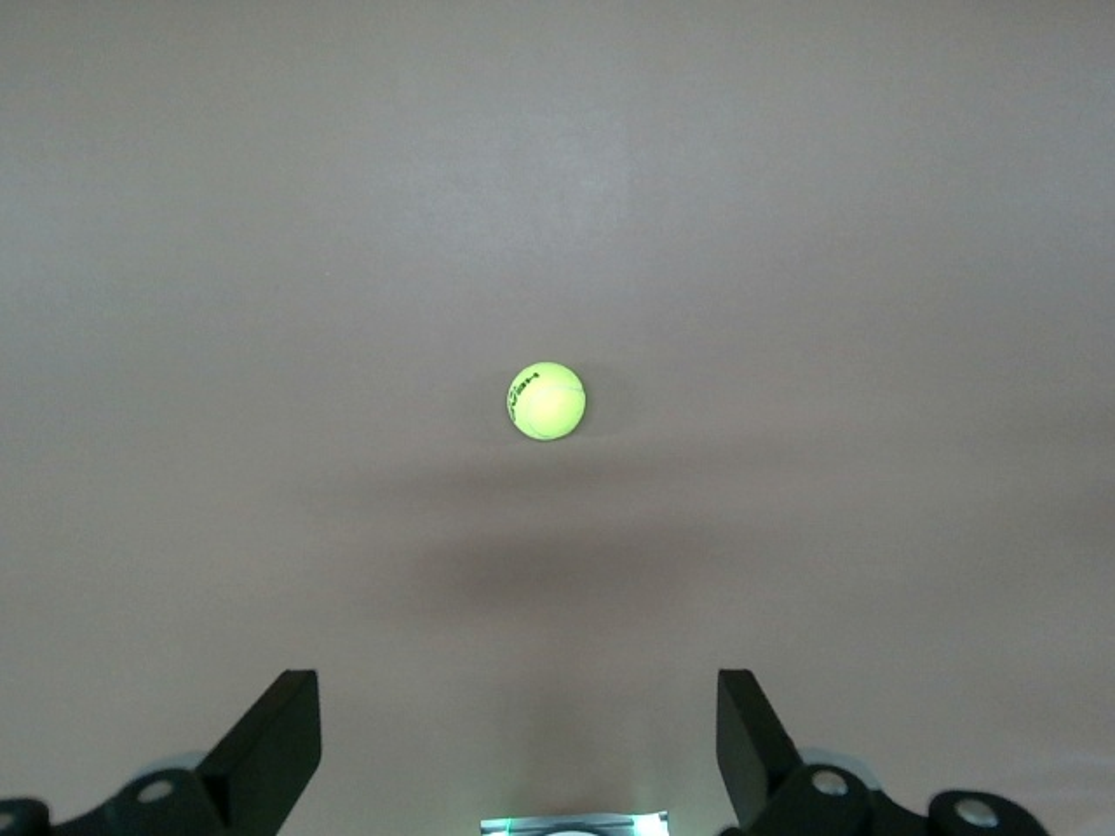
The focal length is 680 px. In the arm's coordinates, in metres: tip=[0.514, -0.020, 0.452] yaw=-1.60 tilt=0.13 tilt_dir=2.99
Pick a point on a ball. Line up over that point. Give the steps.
Ball: pixel (547, 392)
Going straight down, the gripper lands at: (558, 396)
Gap right in the picture ≈ -0.008 m
Gap up in the picture ≈ 0.003 m
Picture right, in the arm's axes = (cos(yaw), sin(yaw)) = (cos(-1.60), sin(-1.60)) = (-0.029, -1.000)
Picture up, in the arm's axes = (-sin(yaw), cos(yaw)) = (1.000, -0.029)
Move = gap right × picture right + gap up × picture up = -0.008 × (-0.029, -1.000) + 0.003 × (1.000, -0.029) = (0.003, 0.008) m
Goal = tip + move = (0.514, -0.020) + (0.003, 0.008) = (0.517, -0.012) m
Distance to move = √(0.003² + 0.008²) = 0.009 m
Lined up before the move (within 0.02 m)? 0.009 < 0.02, so yes
